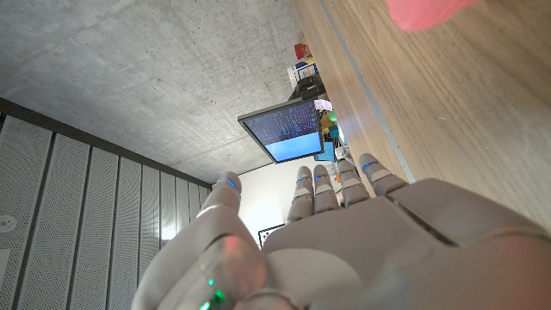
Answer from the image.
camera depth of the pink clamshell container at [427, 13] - 9 cm
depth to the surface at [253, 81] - 131 cm
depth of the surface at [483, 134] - 14 cm
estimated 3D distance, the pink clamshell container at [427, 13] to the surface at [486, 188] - 13 cm
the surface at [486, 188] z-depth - 15 cm
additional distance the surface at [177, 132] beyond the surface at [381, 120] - 132 cm
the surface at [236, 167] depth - 245 cm
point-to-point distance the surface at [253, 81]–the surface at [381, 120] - 116 cm
